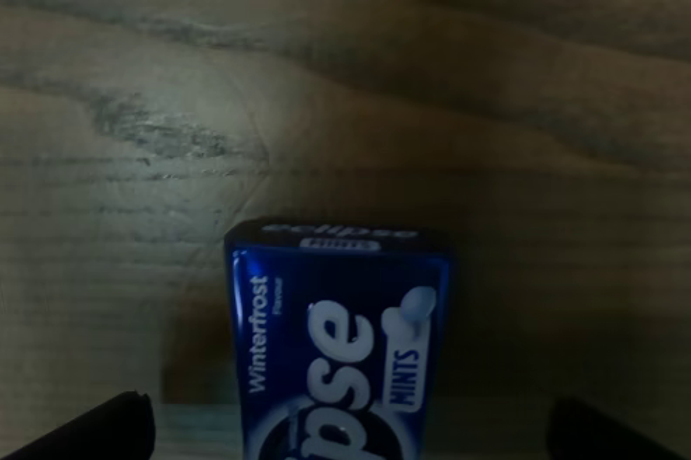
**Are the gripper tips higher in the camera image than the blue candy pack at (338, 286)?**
no

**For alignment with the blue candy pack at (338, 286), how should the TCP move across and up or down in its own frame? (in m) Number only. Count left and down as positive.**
0.003, -0.034

